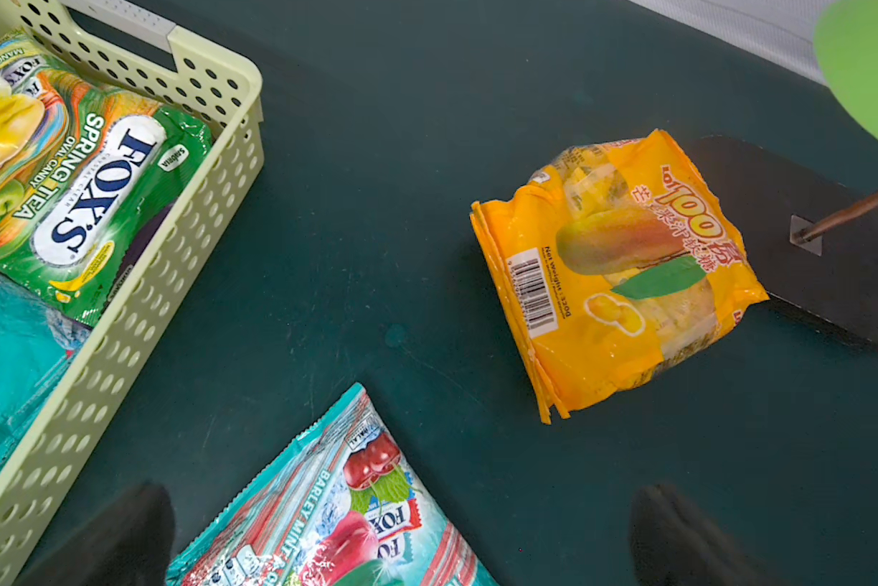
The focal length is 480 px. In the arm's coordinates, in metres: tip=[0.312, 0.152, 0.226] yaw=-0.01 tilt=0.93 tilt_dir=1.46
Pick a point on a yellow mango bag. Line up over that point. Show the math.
Yellow mango bag: pixel (615, 272)
Going straight down, the gripper lands at: (346, 501)
Gap right in the image: about 0.163 m
Gap up in the image: about 0.124 m
Image right, in the arm's axes = (cos(yaw), sin(yaw)) = (cos(-0.01), sin(-0.01)) = (1.000, -0.010)
Image up, in the arm's axes = (-sin(yaw), cos(yaw)) = (0.010, 1.000)
Move = gap right * image right + gap up * image up = 0.163 * (1.000, -0.010) + 0.124 * (0.010, 1.000) = (0.164, 0.122) m
Goal = tip + move = (0.312, 0.152) + (0.164, 0.122) = (0.476, 0.274) m
Distance to move = sqrt(0.164^2 + 0.122^2) = 0.204 m
Lined up already (within 0.02 m)? 0.204 >= 0.02, so no
